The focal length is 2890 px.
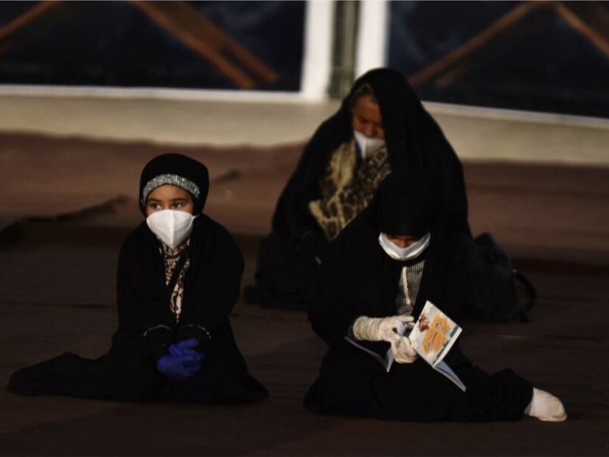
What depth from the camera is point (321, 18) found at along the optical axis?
25.2 metres

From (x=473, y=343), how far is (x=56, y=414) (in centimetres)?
301

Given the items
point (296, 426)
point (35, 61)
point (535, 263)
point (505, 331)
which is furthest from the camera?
point (35, 61)

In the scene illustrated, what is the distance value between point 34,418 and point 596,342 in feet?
12.0

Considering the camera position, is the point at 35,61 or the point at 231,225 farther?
the point at 35,61

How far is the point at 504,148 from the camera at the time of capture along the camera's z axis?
2238 centimetres

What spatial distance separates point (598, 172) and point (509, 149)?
3.82 ft

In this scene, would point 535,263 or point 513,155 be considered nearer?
point 535,263

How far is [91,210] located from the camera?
647 inches

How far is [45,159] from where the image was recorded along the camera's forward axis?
20378mm

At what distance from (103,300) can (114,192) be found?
5441mm

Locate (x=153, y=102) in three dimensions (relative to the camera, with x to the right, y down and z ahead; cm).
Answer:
(-129, -108, 2474)

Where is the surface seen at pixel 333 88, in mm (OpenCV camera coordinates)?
(257, -1222, 25203)

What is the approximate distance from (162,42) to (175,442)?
17408 mm

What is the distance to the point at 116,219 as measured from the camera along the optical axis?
16.1 m

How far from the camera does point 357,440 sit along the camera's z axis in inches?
331

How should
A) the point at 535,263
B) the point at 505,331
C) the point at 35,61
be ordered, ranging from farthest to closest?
the point at 35,61, the point at 535,263, the point at 505,331

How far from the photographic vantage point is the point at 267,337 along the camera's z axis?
11384 millimetres

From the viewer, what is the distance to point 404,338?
8442 millimetres

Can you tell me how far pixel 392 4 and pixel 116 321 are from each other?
13597 millimetres

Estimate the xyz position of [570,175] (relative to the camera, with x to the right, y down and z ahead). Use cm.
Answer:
(194, -39, 2104)

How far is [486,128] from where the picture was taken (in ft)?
77.1

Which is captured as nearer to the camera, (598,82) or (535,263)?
(535,263)
